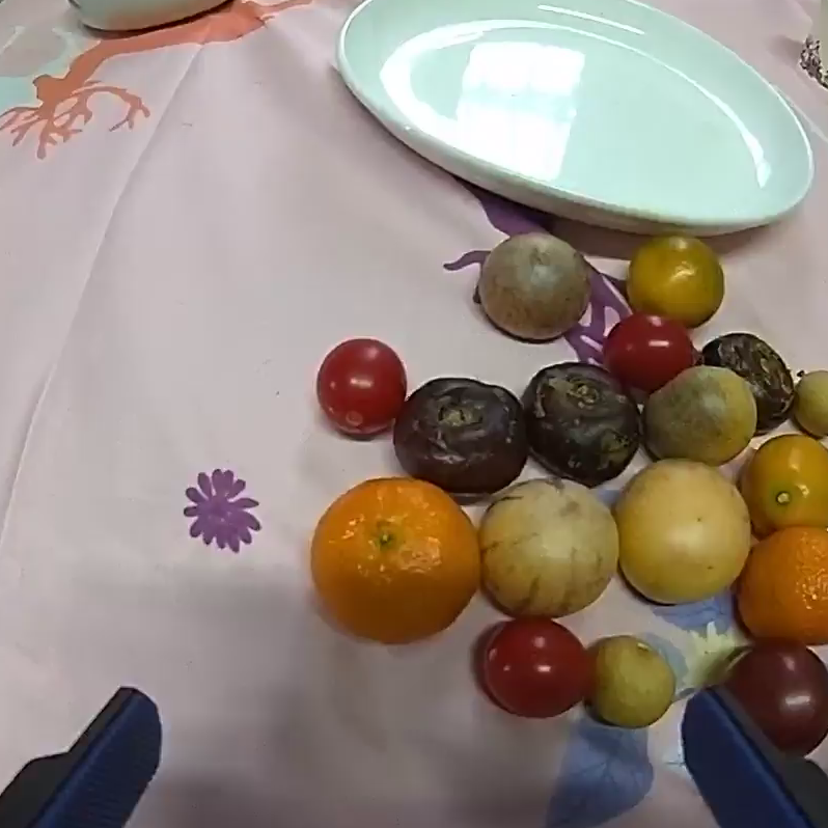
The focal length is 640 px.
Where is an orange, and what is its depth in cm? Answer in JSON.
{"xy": [394, 549], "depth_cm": 16.1}
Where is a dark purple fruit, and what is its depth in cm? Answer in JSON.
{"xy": [458, 432], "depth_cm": 19.1}
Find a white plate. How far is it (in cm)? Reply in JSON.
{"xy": [573, 100], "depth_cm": 28.6}
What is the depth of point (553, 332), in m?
0.221
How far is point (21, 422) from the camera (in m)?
0.199
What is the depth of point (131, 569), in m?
0.186
